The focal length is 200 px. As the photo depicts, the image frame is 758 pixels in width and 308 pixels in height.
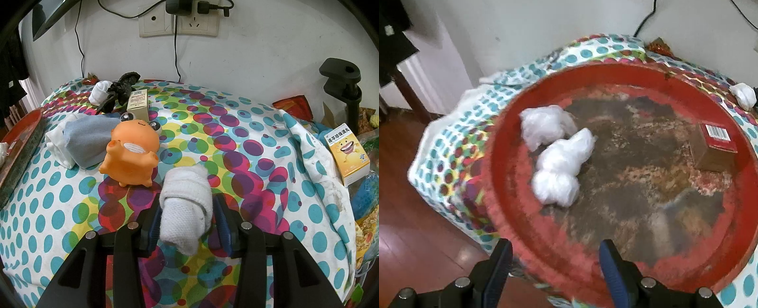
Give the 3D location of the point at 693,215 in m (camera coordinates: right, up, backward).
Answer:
(0.130, -0.056, -0.173)

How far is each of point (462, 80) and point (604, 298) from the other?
3.341 feet

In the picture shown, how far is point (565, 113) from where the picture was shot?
0.212m

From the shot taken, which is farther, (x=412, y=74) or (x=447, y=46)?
(x=412, y=74)

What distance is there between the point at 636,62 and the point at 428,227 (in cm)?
106.8

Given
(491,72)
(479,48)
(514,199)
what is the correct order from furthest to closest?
(491,72)
(479,48)
(514,199)

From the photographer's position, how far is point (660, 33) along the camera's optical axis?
1.277 feet

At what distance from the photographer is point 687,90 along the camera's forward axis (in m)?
0.264

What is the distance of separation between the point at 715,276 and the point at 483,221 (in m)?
0.286

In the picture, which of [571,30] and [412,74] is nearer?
[571,30]

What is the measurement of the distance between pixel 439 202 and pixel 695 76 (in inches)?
24.52

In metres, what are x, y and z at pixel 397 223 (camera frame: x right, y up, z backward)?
(-0.979, -0.349, -0.797)

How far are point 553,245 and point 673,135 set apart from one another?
0.200m

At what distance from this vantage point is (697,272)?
135 mm

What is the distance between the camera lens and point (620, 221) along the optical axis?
175mm

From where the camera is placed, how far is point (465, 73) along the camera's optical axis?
2.596 feet

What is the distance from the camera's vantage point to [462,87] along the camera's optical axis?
87.7 cm

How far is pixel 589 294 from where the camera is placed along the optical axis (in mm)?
107

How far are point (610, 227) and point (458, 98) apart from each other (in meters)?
1.094

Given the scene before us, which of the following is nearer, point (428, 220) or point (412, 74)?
point (428, 220)

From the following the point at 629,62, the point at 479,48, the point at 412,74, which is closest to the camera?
the point at 629,62

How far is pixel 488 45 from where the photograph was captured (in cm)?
62.4

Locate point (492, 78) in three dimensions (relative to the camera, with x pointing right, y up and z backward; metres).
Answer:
(-0.263, 0.279, -0.651)
